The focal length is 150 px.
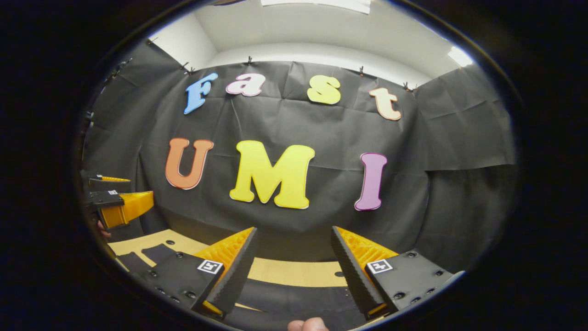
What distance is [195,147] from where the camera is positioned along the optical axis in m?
0.618

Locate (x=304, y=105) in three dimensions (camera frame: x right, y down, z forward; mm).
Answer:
(49, -379, 715)

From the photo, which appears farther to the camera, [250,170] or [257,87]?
[257,87]

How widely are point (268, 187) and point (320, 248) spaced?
16.56 inches

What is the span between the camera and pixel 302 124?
0.685 m

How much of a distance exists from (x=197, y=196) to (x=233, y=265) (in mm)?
668

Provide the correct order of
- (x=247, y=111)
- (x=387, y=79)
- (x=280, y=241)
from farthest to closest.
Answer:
(x=387, y=79), (x=247, y=111), (x=280, y=241)

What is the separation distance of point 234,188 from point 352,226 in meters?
0.576

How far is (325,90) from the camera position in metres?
0.751

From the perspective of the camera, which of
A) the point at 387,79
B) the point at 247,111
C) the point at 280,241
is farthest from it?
the point at 387,79

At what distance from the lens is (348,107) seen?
0.734 m

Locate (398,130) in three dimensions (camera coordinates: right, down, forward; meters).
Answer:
(0.627, -0.264, 0.703)

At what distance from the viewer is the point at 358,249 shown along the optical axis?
0.289 ft

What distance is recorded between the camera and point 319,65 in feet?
2.620

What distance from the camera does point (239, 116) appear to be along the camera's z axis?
0.677m

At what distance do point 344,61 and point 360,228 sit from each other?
1.370 m

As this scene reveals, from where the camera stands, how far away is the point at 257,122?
26.44 inches

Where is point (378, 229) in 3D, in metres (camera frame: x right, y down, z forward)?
(0.438, 0.360, 0.630)

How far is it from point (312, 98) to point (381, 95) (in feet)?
1.679

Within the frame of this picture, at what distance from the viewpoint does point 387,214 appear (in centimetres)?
63.6

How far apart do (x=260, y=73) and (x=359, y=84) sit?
0.676 m

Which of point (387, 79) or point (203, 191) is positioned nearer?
point (203, 191)
